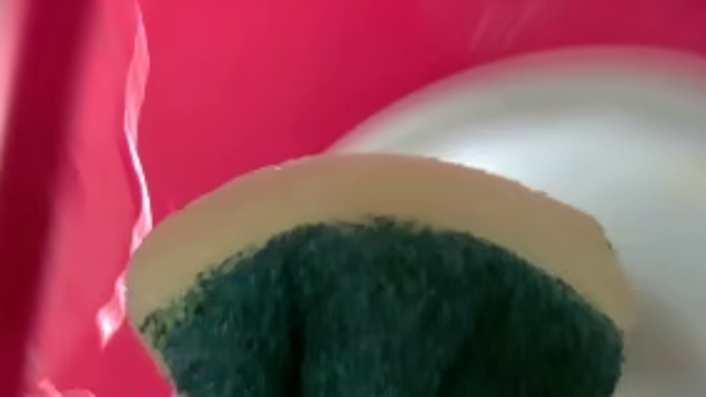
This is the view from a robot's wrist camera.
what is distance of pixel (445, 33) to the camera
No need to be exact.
19 centimetres

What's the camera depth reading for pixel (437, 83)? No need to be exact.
18 centimetres

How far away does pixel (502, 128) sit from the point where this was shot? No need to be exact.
19 centimetres

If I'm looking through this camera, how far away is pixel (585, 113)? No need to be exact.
19 centimetres

